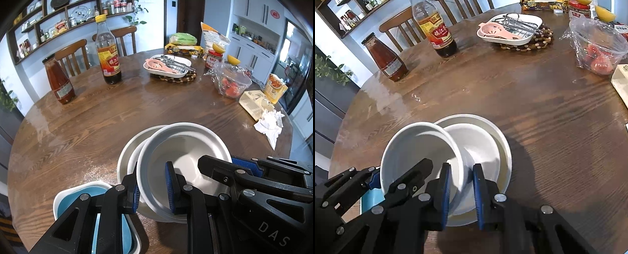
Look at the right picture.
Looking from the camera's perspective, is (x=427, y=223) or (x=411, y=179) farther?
(x=411, y=179)

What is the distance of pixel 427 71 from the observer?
15.90 inches

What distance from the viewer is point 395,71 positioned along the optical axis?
1.365 ft

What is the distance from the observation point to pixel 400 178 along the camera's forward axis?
108mm

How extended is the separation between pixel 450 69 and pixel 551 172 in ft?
1.050

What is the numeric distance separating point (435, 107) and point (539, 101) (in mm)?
204

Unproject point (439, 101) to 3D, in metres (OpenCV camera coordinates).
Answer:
(-0.068, -0.054, 0.321)

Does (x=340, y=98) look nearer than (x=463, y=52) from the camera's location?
No

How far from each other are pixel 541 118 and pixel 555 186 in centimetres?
10.6

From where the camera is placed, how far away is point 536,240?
0.188 feet

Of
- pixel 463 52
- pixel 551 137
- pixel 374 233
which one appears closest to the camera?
pixel 374 233

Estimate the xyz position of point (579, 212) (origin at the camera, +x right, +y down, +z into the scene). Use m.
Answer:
(0.141, 0.108, 0.139)

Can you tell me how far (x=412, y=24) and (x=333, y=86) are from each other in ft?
2.908

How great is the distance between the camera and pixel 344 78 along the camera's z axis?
997 mm

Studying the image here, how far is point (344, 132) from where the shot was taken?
1.464 ft

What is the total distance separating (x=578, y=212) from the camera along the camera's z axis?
13.9 cm

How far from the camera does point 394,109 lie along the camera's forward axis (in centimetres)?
37.1

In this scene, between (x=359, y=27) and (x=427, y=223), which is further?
(x=359, y=27)

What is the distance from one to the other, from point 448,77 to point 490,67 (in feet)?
0.345

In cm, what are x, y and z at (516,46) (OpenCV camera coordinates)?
(10.8, -18.6, 31.4)

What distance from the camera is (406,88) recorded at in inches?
15.73

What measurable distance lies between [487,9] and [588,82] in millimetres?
1161

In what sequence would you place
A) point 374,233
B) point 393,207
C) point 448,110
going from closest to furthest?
point 374,233 < point 393,207 < point 448,110
